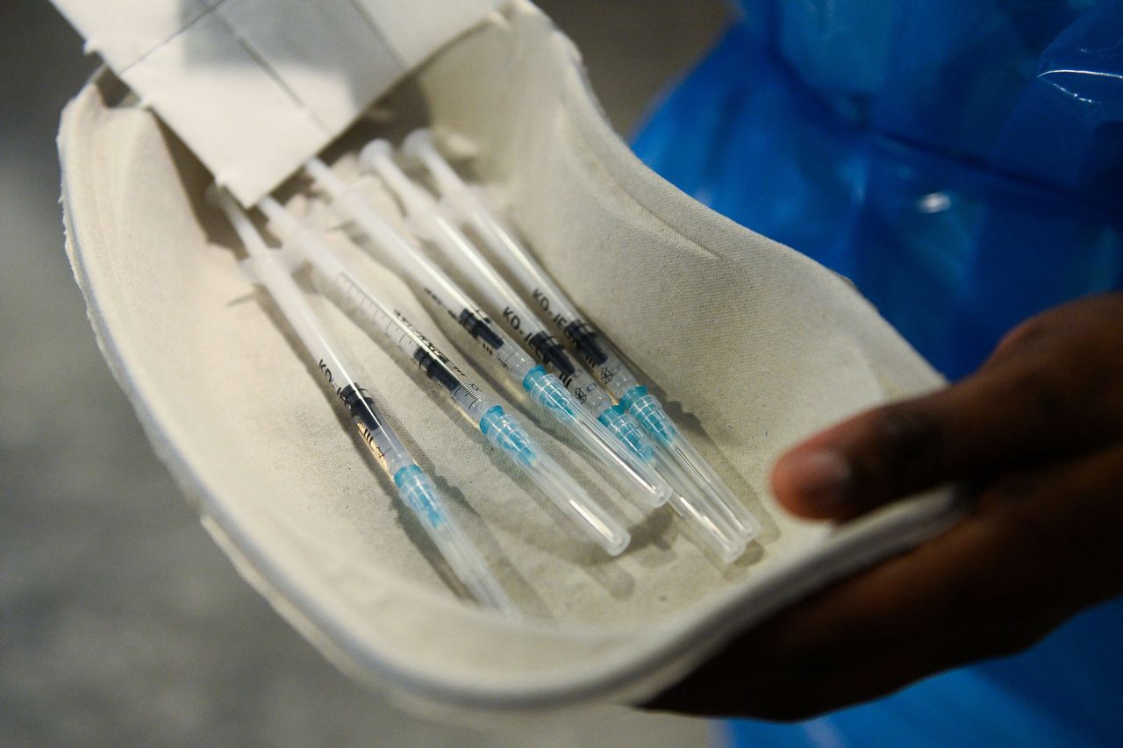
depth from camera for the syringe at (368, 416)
around 28.2 centimeters
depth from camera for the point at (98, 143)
around 29.9 centimeters
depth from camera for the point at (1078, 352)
around 20.8 centimeters
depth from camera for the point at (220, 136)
around 32.0 centimeters
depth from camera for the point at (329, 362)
around 29.5 centimeters
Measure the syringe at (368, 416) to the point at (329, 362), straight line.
around 2.3 centimeters
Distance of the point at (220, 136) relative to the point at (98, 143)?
around 3.5 centimeters
